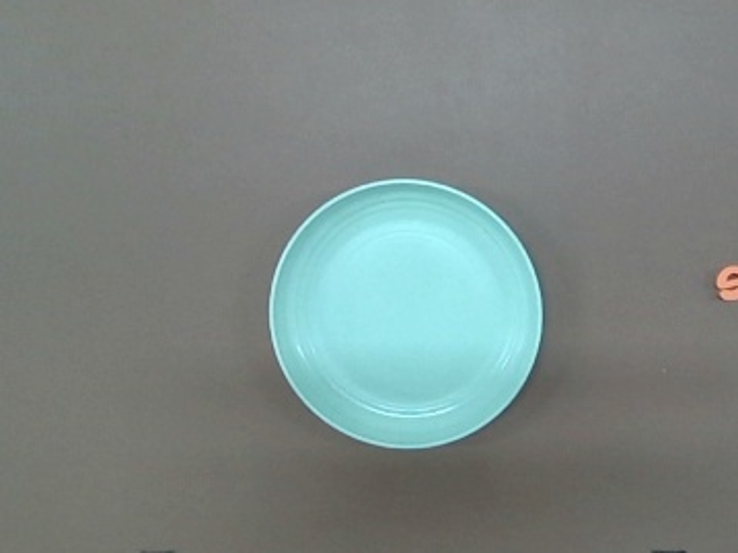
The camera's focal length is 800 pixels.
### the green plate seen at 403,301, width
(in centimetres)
approximately 19.6 centimetres

